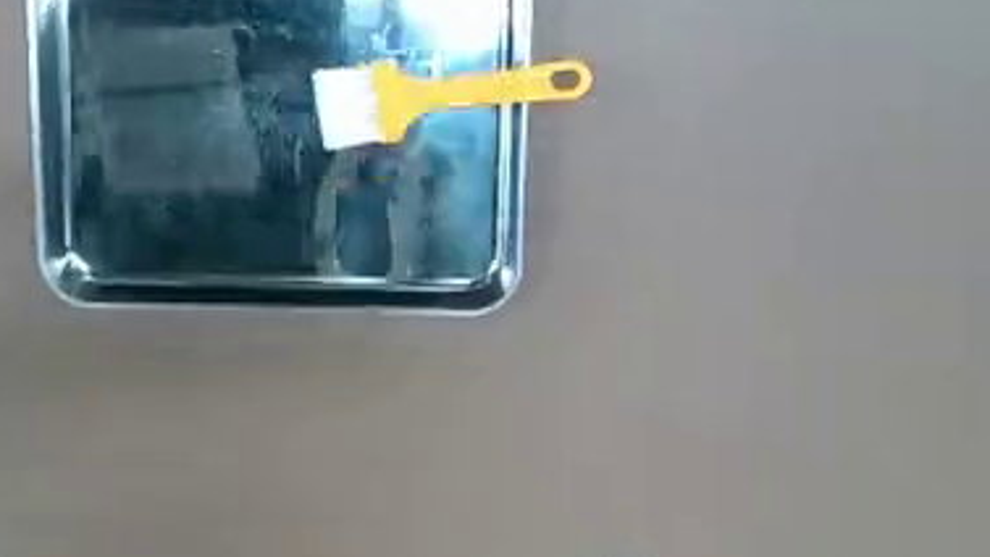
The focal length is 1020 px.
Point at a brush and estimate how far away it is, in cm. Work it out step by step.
Location: (374, 101)
Edges: (319, 111), (590, 73)
Size in pixels = sqrt((590 - 319)^2 + (111 - 73)^2) = 274 px
Actual size: about 14.8 cm
Distance = focal length * actual size / size in pixels = 1020 * 14.8 / 274 = 55.1 cm
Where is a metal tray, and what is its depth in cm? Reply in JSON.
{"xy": [193, 190], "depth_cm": 57.4}
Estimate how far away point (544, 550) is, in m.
0.602
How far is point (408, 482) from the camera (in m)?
0.599
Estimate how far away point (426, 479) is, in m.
0.598
